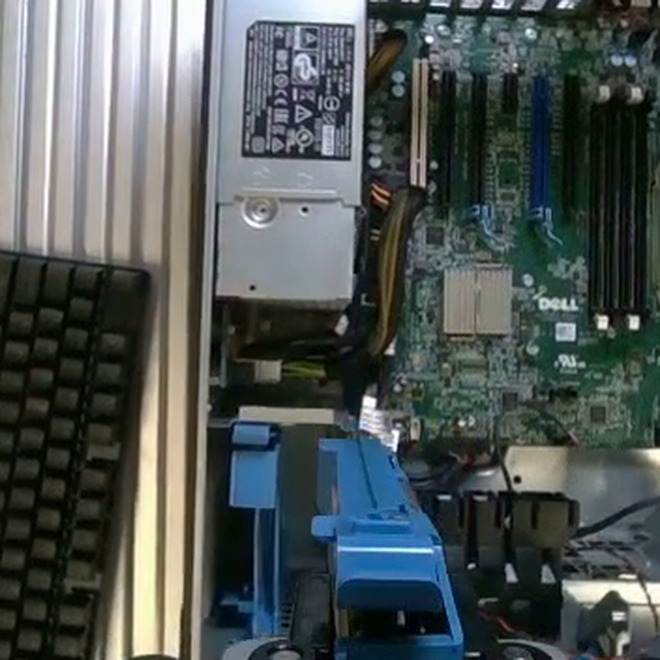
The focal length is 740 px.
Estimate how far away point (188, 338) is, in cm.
49.5
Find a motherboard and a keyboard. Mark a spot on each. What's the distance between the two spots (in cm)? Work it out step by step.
Motherboard: at (629, 246), depth ≈ 48.5 cm
Keyboard: at (36, 411), depth ≈ 45.8 cm
Difference in the image plane ≈ 39.5 cm
Depth difference = 48.5 - 45.8 = 2.7 cm
Total distance = √(difference in the image plane² + depth difference²) = √(39.5² + 2.7²) = 39.6 cm
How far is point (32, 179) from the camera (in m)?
0.50
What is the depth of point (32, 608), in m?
0.45
